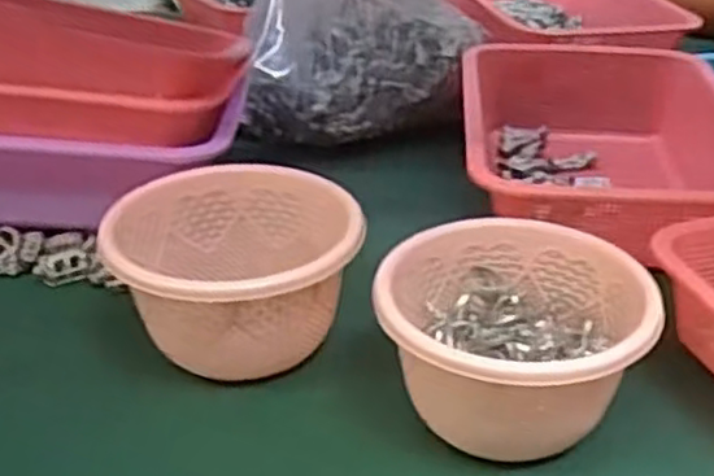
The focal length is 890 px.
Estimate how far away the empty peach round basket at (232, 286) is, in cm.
54.3
